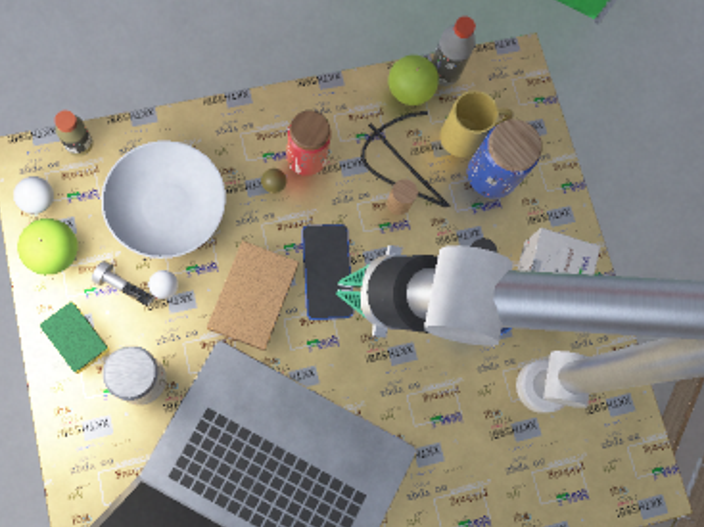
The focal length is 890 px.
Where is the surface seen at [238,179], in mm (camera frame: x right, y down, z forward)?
(-178, -133, 1390)

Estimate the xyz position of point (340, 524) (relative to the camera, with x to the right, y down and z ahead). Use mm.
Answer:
(-17, 371, 1280)

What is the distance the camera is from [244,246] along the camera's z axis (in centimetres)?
134.2

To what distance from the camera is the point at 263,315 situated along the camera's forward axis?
132.2 cm

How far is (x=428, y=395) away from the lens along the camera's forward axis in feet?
4.409

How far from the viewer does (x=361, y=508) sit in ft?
4.226

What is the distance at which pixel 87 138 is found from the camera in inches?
52.82

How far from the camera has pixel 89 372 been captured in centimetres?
130.5

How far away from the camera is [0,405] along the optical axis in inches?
83.52

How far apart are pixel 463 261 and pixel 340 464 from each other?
2.249 feet

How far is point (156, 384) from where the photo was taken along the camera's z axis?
1.218 meters

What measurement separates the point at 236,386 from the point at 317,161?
355 mm
